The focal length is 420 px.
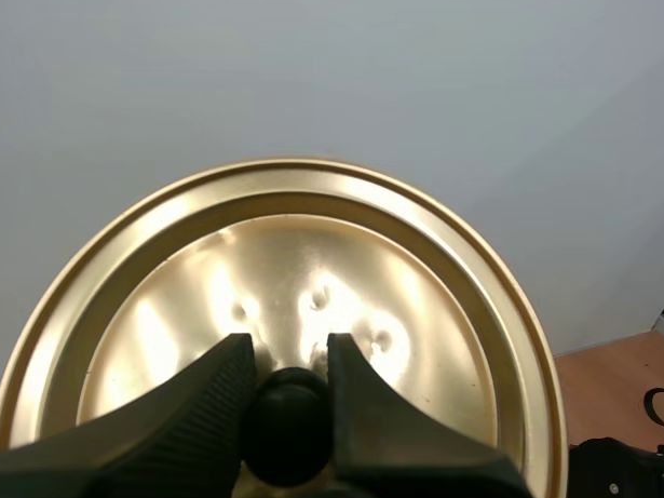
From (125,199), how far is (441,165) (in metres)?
0.26

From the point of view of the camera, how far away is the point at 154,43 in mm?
256

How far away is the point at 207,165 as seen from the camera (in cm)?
30.8

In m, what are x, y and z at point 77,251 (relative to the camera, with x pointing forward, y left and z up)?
(0.308, 0.187, -0.002)

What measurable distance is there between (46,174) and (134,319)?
19.5 cm

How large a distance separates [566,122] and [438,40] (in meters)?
0.17

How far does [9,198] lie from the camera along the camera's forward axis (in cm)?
27.3

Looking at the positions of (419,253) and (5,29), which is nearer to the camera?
(419,253)

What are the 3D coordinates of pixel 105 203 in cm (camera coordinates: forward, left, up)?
(29.6, 16.0, 3.2)

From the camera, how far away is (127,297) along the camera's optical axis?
140 mm

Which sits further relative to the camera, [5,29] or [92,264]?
[5,29]

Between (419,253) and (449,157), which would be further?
(449,157)

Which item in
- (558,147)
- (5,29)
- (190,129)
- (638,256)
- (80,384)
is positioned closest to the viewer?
(80,384)

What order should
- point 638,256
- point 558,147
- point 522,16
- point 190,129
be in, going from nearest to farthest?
point 190,129
point 522,16
point 558,147
point 638,256

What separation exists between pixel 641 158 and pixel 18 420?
0.58 m

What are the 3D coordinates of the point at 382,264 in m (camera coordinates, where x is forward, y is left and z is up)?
(0.147, -0.018, -0.005)

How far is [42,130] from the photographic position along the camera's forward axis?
0.850 feet

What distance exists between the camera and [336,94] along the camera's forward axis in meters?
0.31

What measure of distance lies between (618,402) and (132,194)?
0.67 metres

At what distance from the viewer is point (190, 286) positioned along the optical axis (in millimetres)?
142

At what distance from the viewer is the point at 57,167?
0.27 metres

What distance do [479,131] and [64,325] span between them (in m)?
0.35

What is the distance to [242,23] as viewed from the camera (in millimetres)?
266
